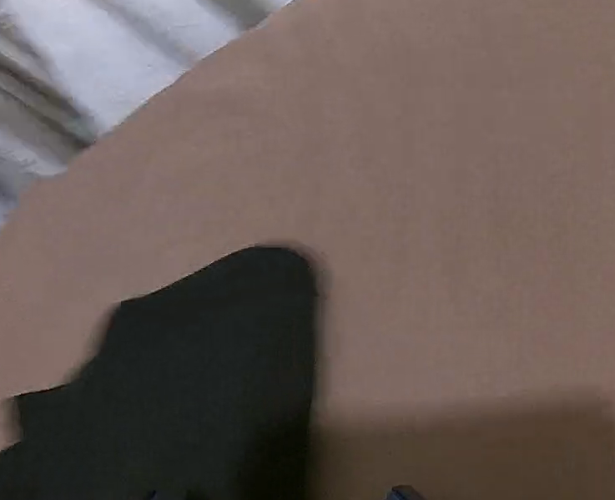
Does point 30,169 lie beyond 50 cm of the camera?
A: Yes
B: No

A

Compared with point 94,93, is point 564,299 closer to the camera?
A: Yes
B: No

A

Of the two, point 50,134 and point 87,12, which one is farther back?
A: point 50,134
B: point 87,12

A

How far off is point 593,303 from whoever took this picture?
A: 11.3 cm
B: 33.0 cm
C: 19.3 cm
D: 6.6 cm

C

Report the depth value at point 153,73.
A: 83.6 cm
B: 120.2 cm

A

